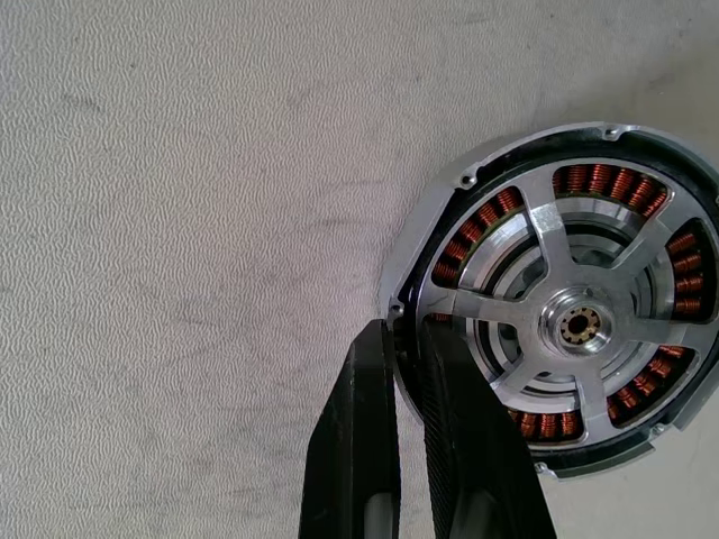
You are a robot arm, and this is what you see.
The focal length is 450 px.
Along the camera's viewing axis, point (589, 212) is 9.5 cm out.
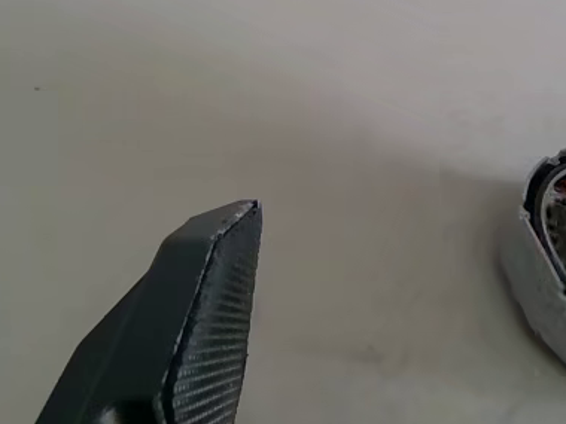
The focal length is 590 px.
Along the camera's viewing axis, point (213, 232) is 8.4 cm out.
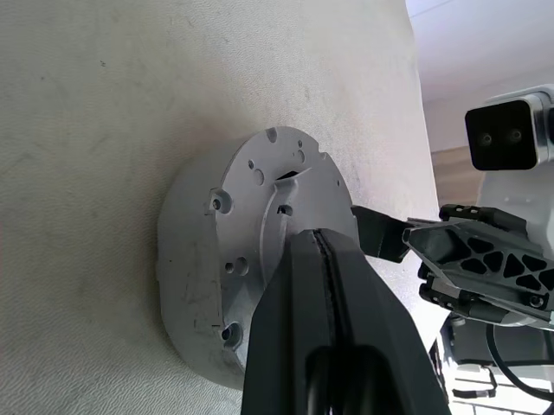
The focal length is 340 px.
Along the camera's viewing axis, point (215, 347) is 9.1 cm out.
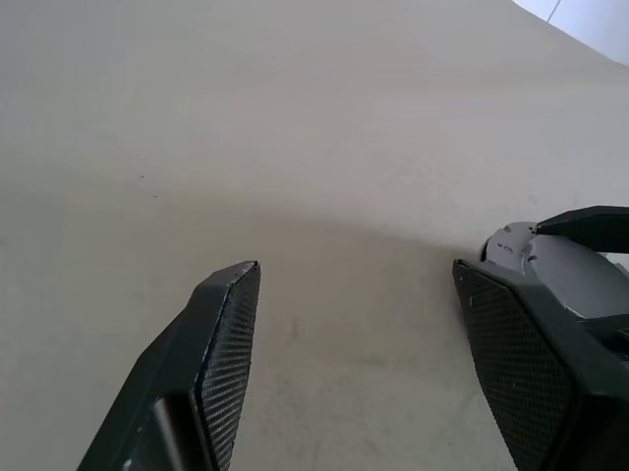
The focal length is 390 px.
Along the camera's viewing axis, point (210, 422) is 6.3 cm out.
